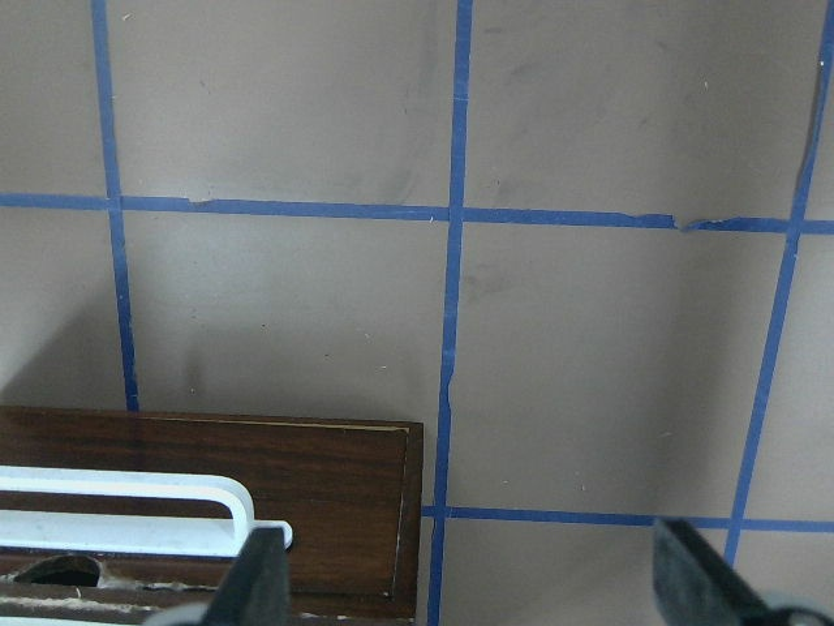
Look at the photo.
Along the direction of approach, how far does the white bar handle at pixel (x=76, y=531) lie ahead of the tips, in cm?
14.7 cm
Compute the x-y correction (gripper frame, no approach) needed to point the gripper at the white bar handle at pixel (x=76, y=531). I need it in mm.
left by 191 mm; down by 68 mm
